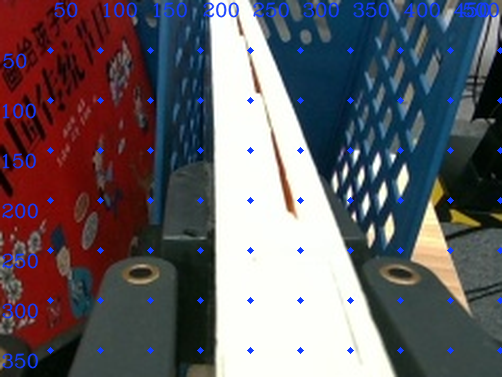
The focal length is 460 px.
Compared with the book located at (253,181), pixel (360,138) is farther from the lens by 5.7 inches.
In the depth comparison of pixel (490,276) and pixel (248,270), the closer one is pixel (248,270).
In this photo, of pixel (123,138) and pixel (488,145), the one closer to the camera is pixel (123,138).
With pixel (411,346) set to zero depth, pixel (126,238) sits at 6.0 inches.
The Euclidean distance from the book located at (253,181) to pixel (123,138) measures 5.6 inches.
